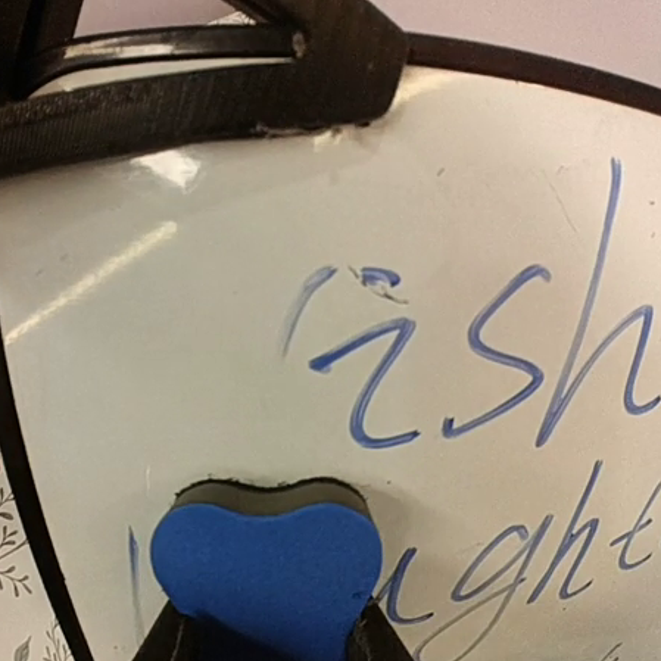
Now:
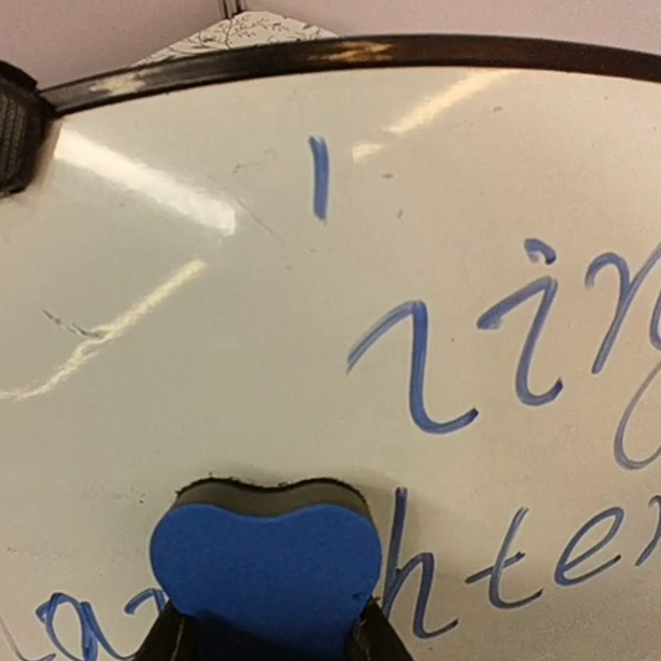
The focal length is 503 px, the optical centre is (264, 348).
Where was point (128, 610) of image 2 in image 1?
hidden
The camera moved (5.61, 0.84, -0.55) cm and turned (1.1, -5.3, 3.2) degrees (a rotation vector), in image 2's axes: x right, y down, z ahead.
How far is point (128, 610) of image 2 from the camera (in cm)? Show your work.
In image 1: hidden, so can't triangulate
Estimated depth ~ 10.6 cm
